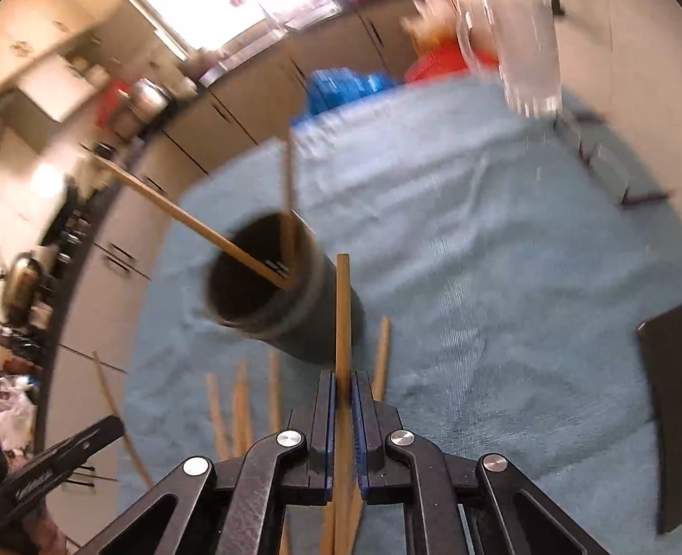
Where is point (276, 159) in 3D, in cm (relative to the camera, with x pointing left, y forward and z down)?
(9.8, 43.4, -18.4)

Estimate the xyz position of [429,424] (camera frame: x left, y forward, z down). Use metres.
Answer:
(-0.058, 0.175, 0.096)

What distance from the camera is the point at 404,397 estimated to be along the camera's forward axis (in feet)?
0.630

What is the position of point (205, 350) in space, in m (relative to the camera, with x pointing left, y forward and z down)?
(0.146, 0.296, 0.077)

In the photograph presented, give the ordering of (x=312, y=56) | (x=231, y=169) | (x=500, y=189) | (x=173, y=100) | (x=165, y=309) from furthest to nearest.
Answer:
(x=173, y=100), (x=312, y=56), (x=231, y=169), (x=165, y=309), (x=500, y=189)

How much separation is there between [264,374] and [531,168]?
1.039 ft

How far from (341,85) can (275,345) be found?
73.1 centimetres

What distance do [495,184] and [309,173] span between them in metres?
0.229

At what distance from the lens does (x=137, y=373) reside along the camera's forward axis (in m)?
0.336

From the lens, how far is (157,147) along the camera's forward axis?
1.172 metres

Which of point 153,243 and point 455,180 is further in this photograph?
point 153,243

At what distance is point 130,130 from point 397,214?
158.5 cm

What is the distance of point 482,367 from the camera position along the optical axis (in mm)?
179

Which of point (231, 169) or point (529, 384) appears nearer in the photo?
point (529, 384)

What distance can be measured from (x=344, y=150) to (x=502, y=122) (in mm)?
202

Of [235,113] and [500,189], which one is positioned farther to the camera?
[235,113]

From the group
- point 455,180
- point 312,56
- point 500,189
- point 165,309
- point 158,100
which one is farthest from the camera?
point 158,100

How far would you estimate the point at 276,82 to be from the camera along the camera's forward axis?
1.108 metres

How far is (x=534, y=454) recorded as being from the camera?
134 millimetres

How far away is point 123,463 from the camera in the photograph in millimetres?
268

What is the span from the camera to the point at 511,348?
0.576 feet

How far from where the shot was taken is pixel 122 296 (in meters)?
0.882

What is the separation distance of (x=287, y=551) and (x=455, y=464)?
0.636 feet
